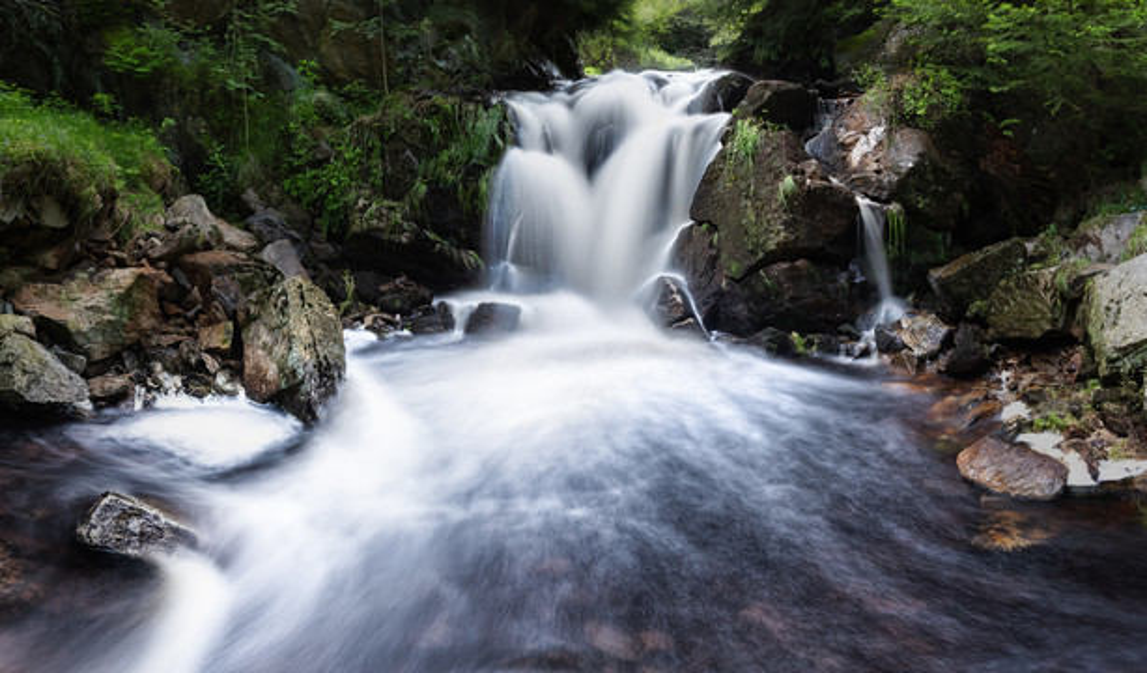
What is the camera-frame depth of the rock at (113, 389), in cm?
420.7
